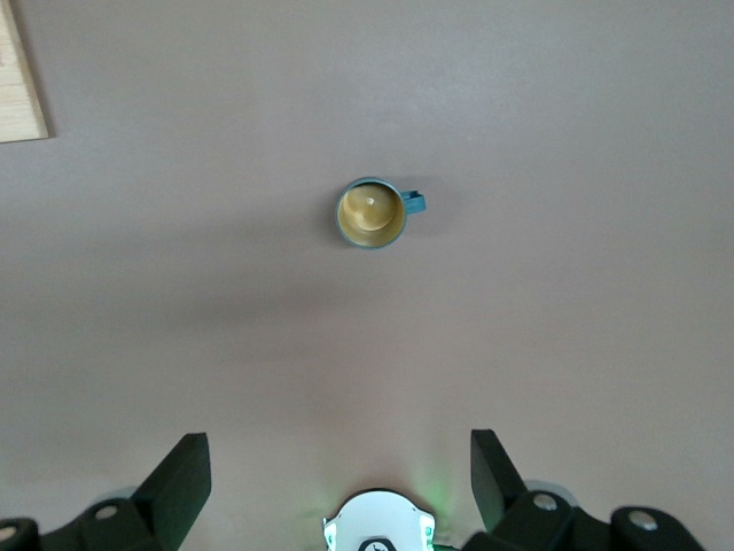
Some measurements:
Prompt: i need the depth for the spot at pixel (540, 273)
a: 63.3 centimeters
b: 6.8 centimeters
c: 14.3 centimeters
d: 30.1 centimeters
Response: a: 63.3 centimeters

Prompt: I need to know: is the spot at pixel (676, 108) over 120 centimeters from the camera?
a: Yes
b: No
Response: b: No

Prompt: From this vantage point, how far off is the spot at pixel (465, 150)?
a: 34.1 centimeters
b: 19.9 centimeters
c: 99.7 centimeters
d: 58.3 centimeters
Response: d: 58.3 centimeters

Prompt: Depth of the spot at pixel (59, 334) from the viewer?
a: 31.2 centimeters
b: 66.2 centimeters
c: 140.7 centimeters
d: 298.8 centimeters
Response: b: 66.2 centimeters

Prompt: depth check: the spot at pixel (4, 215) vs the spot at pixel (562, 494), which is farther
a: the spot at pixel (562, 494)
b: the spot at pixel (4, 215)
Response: a: the spot at pixel (562, 494)

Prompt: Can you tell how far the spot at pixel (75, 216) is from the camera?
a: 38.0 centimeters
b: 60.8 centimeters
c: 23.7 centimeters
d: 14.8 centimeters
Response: b: 60.8 centimeters

